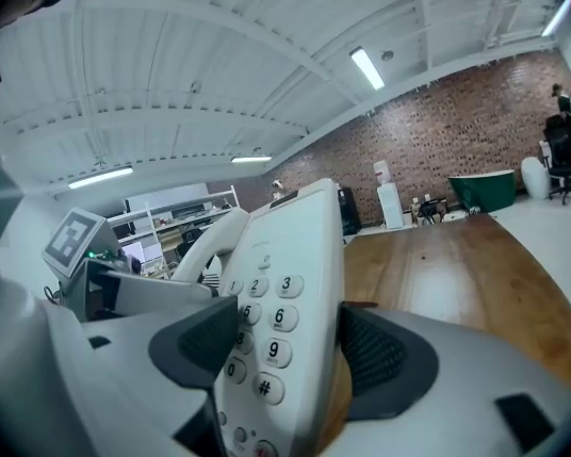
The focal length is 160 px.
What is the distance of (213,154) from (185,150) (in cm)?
78.6

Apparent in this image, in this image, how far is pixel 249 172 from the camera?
4711 mm

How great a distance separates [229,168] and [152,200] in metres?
2.664

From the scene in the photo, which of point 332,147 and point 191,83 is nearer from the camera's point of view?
point 191,83

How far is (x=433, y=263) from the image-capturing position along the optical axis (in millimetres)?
309

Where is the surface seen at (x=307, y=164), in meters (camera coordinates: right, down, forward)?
(0.576, -1.692, 4.029)

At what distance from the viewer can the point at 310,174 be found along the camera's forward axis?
404.1 cm

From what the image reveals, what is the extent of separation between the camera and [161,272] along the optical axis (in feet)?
5.998

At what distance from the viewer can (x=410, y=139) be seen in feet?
7.451

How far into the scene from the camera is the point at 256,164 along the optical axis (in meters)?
4.800

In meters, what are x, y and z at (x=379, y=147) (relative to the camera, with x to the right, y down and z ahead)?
(1.903, -1.624, 2.726)

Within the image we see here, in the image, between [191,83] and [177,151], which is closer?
[191,83]

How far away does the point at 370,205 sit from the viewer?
3.234 meters

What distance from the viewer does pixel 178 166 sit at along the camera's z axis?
317.5 centimetres

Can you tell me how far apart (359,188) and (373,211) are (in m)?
0.600

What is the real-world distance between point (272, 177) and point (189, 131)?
3.009 m

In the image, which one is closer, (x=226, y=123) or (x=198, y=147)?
(x=226, y=123)
